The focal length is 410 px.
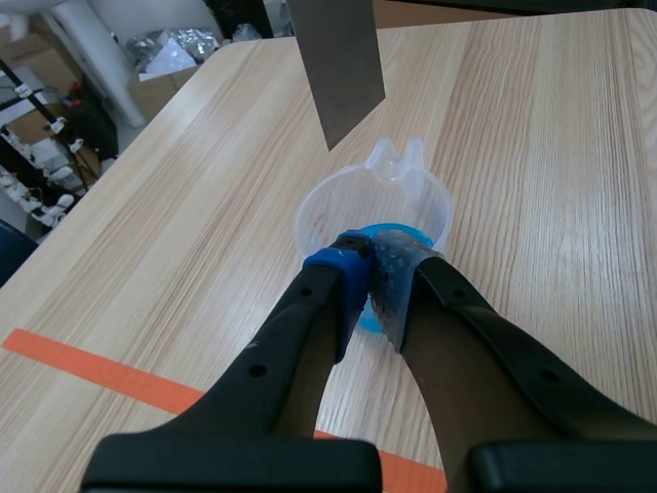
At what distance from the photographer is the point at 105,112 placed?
2.150 metres

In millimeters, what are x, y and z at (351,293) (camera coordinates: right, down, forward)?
(5, 11, 112)

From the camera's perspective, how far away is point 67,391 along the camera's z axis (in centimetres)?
31.5

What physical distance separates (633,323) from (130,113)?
2424 mm

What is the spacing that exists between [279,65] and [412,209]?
0.409 meters

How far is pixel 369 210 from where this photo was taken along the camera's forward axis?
0.282 metres

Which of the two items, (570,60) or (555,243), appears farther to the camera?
(570,60)

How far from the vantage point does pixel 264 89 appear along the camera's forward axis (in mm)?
541

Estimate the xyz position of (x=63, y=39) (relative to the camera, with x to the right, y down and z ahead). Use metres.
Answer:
(-1.358, -1.084, 2.020)

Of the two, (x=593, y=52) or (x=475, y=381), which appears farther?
(x=593, y=52)

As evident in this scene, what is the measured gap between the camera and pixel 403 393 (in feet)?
0.831

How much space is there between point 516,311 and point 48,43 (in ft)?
8.165

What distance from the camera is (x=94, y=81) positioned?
7.055ft

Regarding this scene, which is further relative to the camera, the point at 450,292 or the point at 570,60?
the point at 570,60

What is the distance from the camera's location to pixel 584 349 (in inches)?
9.59

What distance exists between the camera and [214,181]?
1.444 feet

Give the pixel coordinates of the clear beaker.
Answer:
(431,211)

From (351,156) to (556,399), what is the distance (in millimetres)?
371
